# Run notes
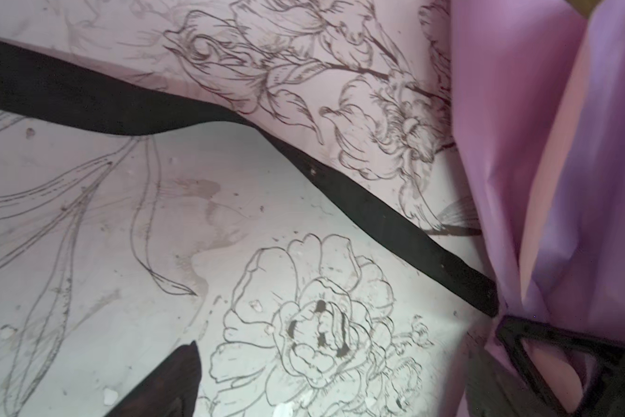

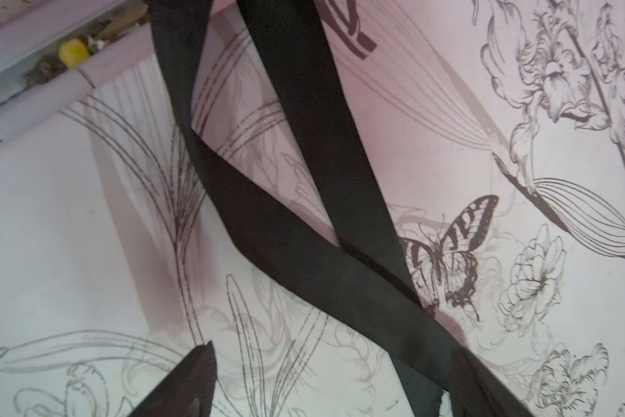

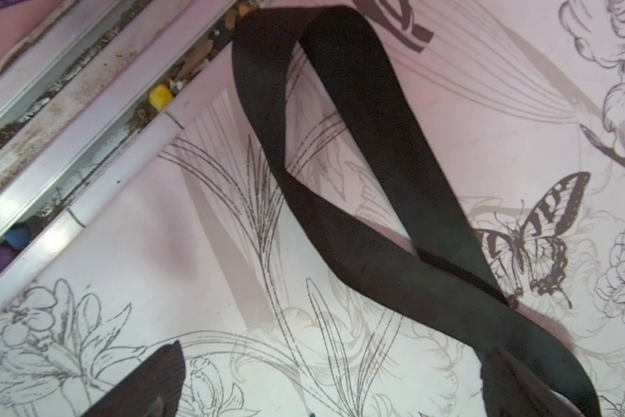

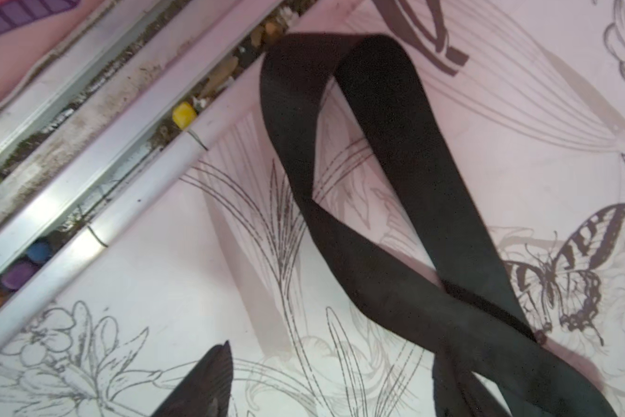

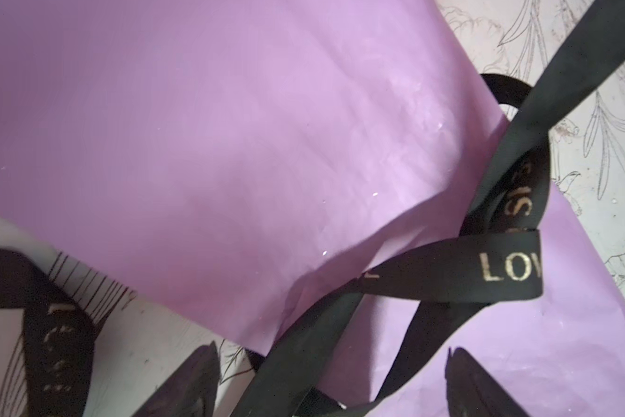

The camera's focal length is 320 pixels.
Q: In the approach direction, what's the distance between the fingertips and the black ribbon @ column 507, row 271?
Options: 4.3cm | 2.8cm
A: 2.8cm
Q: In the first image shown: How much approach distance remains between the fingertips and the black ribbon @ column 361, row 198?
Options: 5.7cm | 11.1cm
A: 11.1cm
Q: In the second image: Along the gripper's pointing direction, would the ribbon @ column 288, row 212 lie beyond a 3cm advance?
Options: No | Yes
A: Yes
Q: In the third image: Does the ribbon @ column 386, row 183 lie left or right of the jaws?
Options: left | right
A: right
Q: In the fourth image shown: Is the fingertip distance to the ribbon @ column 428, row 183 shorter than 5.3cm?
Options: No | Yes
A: No
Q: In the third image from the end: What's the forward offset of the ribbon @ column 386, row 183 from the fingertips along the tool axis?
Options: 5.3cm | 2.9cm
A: 5.3cm
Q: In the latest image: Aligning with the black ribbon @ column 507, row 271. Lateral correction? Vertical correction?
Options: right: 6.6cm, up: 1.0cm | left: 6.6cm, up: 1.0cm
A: right: 6.6cm, up: 1.0cm
